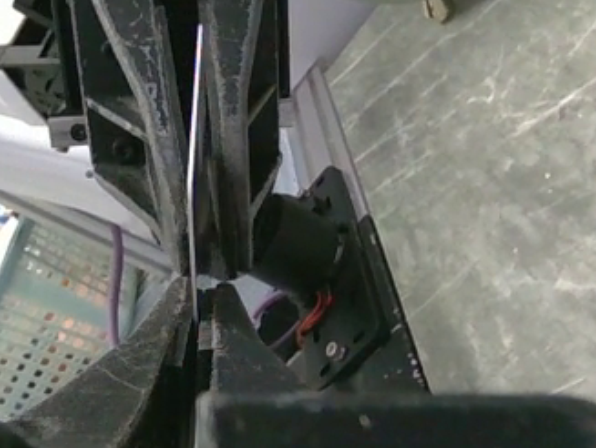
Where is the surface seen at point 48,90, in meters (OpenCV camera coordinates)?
(-0.126, -0.067, 0.349)

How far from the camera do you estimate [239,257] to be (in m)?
0.162

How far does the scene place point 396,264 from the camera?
479 mm

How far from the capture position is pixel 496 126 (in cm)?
45.7

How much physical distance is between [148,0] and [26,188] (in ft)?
1.107

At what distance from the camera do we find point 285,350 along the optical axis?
532 mm

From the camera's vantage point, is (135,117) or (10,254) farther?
(10,254)

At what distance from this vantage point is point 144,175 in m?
0.201

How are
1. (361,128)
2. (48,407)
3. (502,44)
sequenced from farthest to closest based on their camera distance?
(361,128), (502,44), (48,407)

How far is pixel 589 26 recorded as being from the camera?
426mm

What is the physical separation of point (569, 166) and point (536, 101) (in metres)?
0.064

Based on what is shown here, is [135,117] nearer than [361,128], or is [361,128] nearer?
[135,117]

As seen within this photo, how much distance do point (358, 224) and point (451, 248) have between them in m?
0.108

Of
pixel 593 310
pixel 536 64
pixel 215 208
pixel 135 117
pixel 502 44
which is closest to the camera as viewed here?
pixel 215 208

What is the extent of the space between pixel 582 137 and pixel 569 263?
0.074 metres

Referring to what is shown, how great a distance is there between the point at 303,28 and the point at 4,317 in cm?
48.1

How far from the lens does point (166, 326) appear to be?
0.113m

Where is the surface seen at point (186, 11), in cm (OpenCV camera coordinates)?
(-2.9, -5.4, 18.0)

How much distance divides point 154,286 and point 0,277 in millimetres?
185

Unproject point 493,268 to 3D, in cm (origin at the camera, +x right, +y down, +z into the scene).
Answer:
(10.5, 2.4, 40.1)

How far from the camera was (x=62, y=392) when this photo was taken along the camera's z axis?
0.281 ft

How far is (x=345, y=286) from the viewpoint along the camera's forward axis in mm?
496

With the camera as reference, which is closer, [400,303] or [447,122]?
[400,303]
